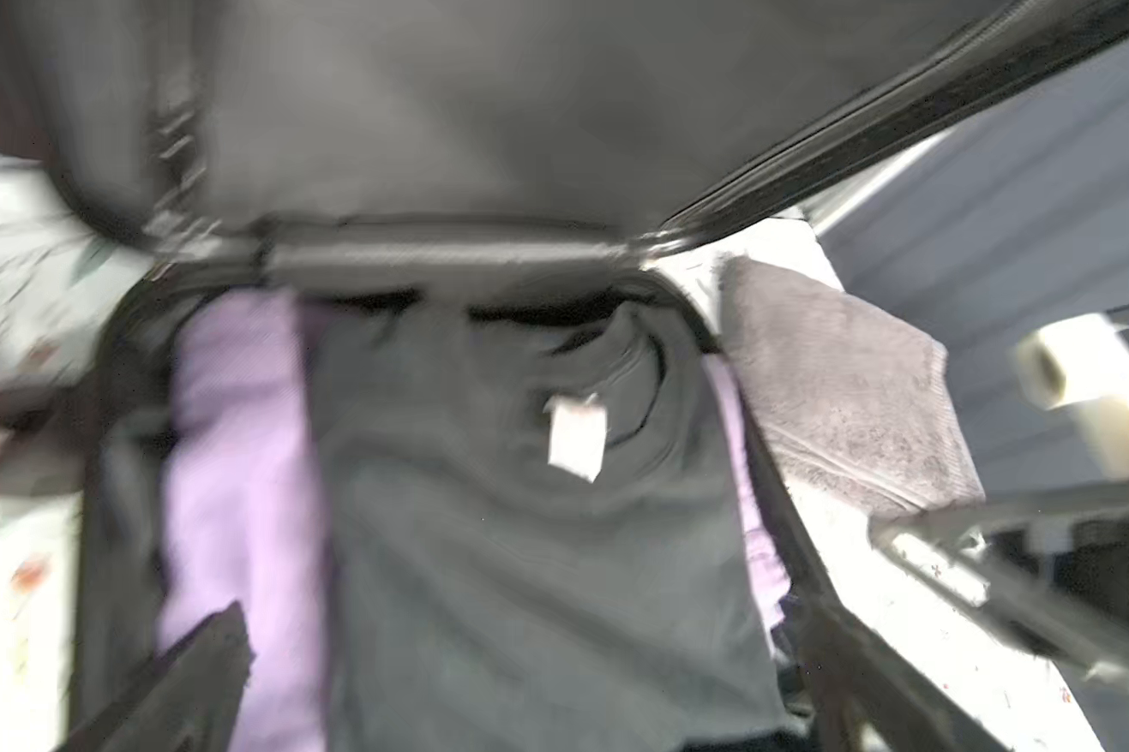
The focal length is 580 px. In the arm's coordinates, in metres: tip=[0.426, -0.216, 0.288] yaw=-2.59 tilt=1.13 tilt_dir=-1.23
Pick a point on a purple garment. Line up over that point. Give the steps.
Purple garment: pixel (237, 467)
Going straight down, the gripper lands at: (327, 713)
Error right in the image ≈ -0.057 m
Error up in the image ≈ 0.079 m
Image right, in the arm's axes = (cos(yaw), sin(yaw)) = (cos(-2.59), sin(-2.59)) = (-0.852, -0.524)
Image up, in the arm's axes = (-sin(yaw), cos(yaw)) = (0.524, -0.852)
Move = error right × image right + error up × image up = -0.057 × (-0.852, -0.524) + 0.079 × (0.524, -0.852) = (0.090, -0.037) m
New position = tip + move = (0.426, -0.216) + (0.090, -0.037) = (0.516, -0.253) m
Distance to move = √(0.090² + (-0.037)²) = 0.097 m
Lined up to begin with (within 0.02 m)? 0.097 ≥ 0.02, so no
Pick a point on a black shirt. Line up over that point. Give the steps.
Black shirt: pixel (519, 555)
Going straight down, the gripper lands at: (327, 713)
Error right in the image ≈ 0.074 m
Error up in the image ≈ 0.059 m
Image right, in the arm's axes = (cos(yaw), sin(yaw)) = (cos(-2.59), sin(-2.59)) = (-0.852, -0.524)
Image up, in the arm's axes = (-sin(yaw), cos(yaw)) = (0.524, -0.852)
Move = error right × image right + error up × image up = 0.074 × (-0.852, -0.524) + 0.059 × (0.524, -0.852) = (-0.032, -0.089) m
New position = tip + move = (0.426, -0.216) + (-0.032, -0.089) = (0.394, -0.305) m
Distance to move = √((-0.032)² + (-0.089)²) = 0.095 m
Lined up to begin with (within 0.02 m)? 0.095 ≥ 0.02, so no
